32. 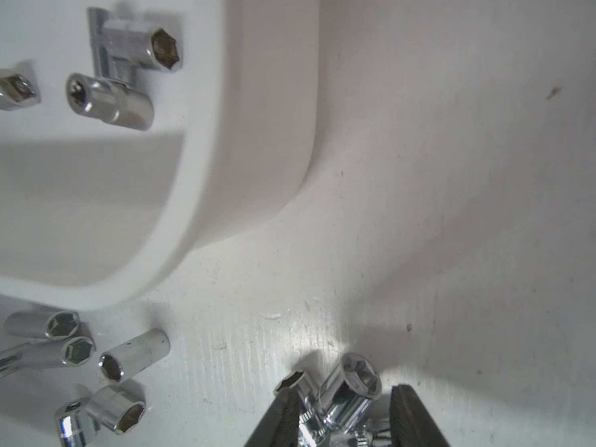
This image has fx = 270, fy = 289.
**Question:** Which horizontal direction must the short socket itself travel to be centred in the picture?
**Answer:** right

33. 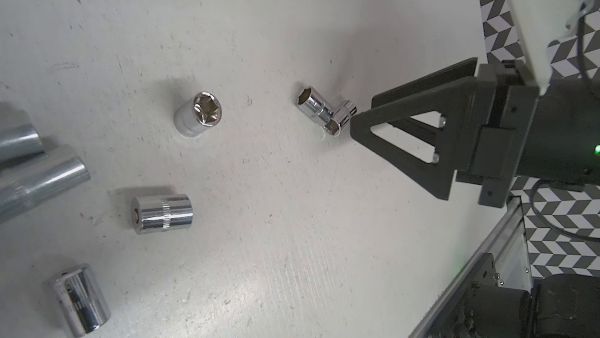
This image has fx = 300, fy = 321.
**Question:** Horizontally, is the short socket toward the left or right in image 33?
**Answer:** left

